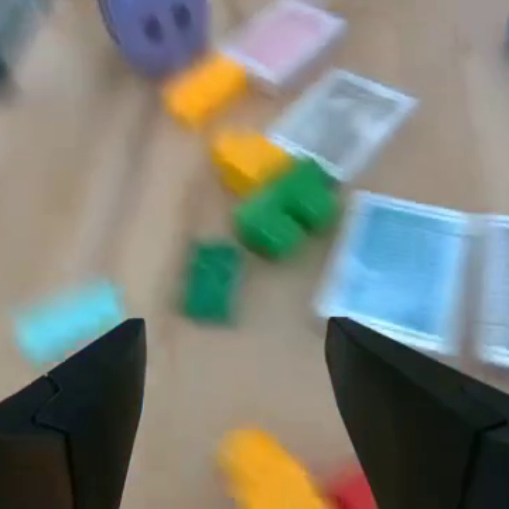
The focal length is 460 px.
distance, fingertips to the small yellow plastic brick at (207, 86): 29.4 centimeters
jaw tips to the green brick at (212, 263) forward along the gripper's pointing direction: 16.0 centimeters
